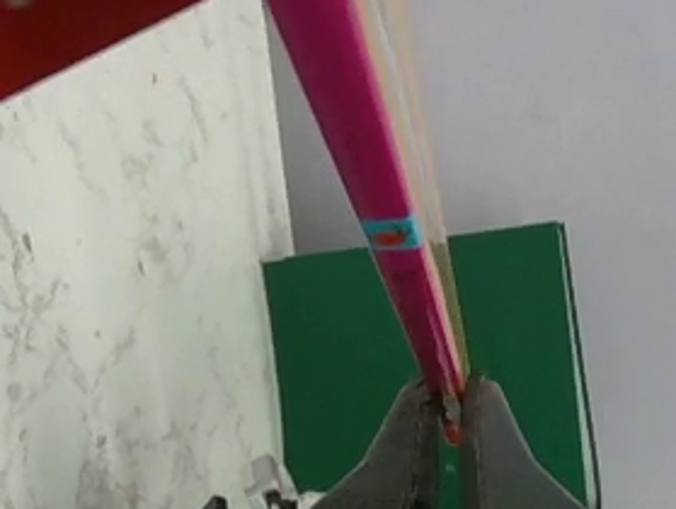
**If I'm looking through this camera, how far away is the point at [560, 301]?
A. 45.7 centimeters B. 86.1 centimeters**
B.

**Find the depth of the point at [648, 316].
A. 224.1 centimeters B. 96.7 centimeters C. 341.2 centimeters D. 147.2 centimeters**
B.

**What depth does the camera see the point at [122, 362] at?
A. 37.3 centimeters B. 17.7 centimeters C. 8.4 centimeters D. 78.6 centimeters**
D.

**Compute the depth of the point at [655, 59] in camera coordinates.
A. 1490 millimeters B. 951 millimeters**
B.

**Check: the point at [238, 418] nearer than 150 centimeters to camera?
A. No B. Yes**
B.

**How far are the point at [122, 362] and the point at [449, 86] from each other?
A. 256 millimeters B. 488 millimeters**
B.

